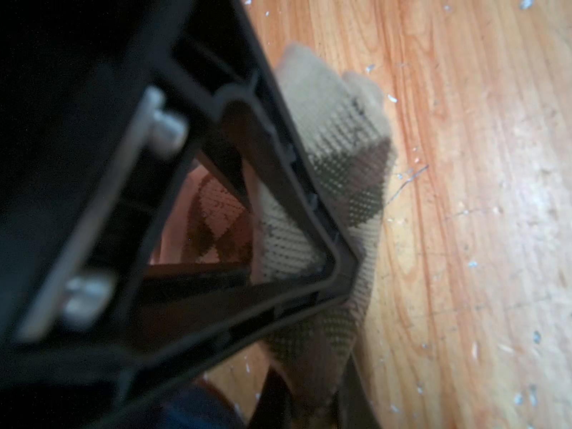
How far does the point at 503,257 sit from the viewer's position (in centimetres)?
7.6

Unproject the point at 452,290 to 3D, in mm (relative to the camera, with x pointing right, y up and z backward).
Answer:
(61, -26, -83)

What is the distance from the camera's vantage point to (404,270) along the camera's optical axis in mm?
92

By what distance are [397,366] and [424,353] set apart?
1.2 cm

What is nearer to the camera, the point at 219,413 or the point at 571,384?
the point at 571,384

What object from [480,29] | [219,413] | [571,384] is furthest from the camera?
[219,413]

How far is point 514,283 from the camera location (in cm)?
7.4

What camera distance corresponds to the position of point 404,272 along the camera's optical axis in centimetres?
9.2

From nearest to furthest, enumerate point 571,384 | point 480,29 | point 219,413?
1. point 571,384
2. point 480,29
3. point 219,413

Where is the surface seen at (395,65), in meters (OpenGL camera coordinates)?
(0.050, 0.062, -0.102)

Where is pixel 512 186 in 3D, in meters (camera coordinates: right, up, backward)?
(0.080, 0.009, -0.077)

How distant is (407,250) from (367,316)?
0.098 ft

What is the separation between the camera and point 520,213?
0.075 meters

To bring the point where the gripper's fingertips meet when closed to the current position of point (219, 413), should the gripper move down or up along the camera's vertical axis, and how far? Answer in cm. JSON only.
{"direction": "down", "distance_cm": 3.8}

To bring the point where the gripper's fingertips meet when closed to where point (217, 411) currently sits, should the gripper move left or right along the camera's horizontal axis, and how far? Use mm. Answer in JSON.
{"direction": "left", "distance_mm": 40}

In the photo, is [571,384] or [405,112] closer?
[571,384]

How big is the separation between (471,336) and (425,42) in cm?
11.1

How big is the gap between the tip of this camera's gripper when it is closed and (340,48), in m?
0.130

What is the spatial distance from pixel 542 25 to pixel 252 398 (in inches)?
7.38

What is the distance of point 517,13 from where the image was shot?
0.263ft

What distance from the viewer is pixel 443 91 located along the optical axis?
91 mm

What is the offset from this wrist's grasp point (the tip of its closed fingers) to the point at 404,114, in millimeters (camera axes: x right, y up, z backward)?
(43, 88, -3)

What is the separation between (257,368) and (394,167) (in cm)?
10.9

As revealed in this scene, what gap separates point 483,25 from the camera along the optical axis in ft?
0.281

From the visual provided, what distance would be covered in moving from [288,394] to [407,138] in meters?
0.095

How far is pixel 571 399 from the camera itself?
0.213 feet
